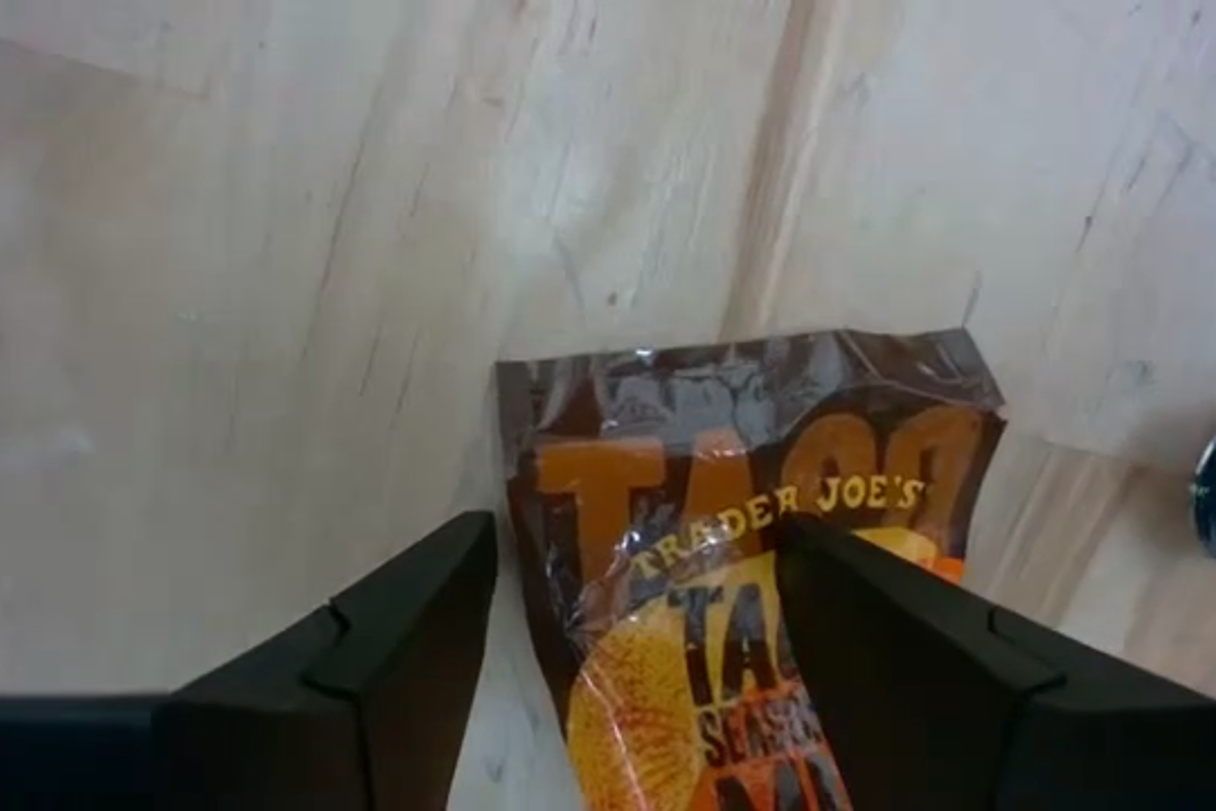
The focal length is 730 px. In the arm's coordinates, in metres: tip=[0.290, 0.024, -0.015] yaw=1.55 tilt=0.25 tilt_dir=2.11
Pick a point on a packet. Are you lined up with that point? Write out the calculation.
Packet: at (672, 442)
Where the gripper would land: (639, 539)
Error right in the picture ≈ 0.002 m
Error up in the picture ≈ 0.017 m
Picture right, in the arm's axes = (cos(yaw), sin(yaw)) = (cos(1.55), sin(1.55)) = (0.021, 1.000)
Picture up, in the arm's axes = (-sin(yaw), cos(yaw)) = (-1.000, 0.021)
Move = error right × picture right + error up × picture up = 0.002 × (0.021, 1.000) + 0.017 × (-1.000, 0.021) = (-0.017, 0.002) m
Goal = tip + move = (0.290, 0.024) + (-0.017, 0.002) = (0.273, 0.026) m
Distance to move = √((-0.017)² + 0.002²) = 0.017 m
Lined up (within 0.02 m)? 0.017 < 0.02, so yes
